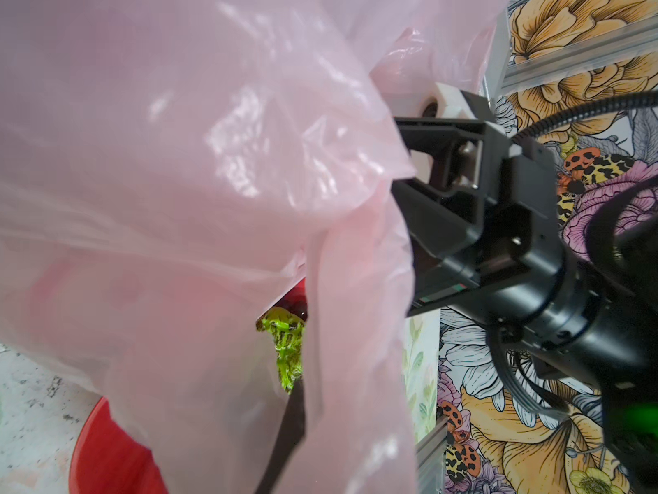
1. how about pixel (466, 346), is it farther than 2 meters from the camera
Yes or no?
No
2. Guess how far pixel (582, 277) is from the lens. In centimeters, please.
14.5 centimeters
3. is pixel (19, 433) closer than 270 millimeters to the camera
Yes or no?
Yes
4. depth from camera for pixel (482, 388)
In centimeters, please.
65.1 centimeters
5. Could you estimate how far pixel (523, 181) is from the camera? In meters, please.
0.121 meters
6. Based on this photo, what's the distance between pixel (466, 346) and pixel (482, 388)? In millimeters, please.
86 millimeters
